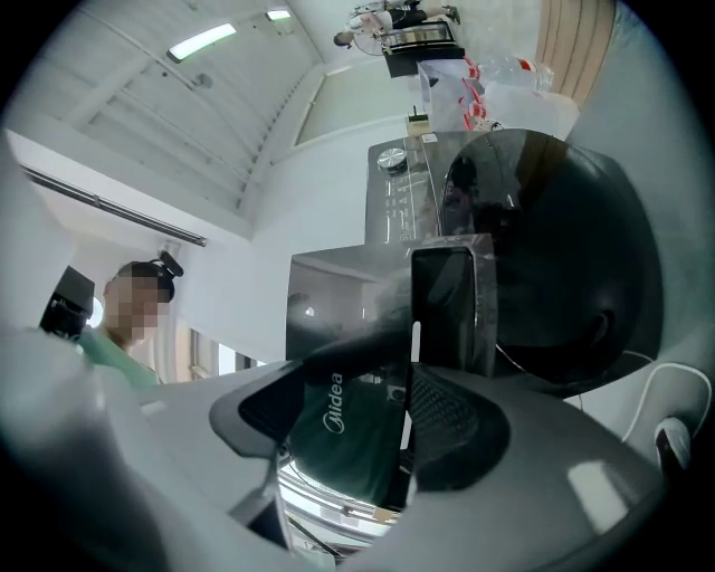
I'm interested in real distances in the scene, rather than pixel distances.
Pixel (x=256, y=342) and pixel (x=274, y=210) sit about 1.30 m from each other.
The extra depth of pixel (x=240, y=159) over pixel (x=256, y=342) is 0.26 m.
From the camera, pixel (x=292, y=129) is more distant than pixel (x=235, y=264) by 0.38 m.
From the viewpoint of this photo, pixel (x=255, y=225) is 1.65 m away.
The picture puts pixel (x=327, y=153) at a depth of 1.49 m.
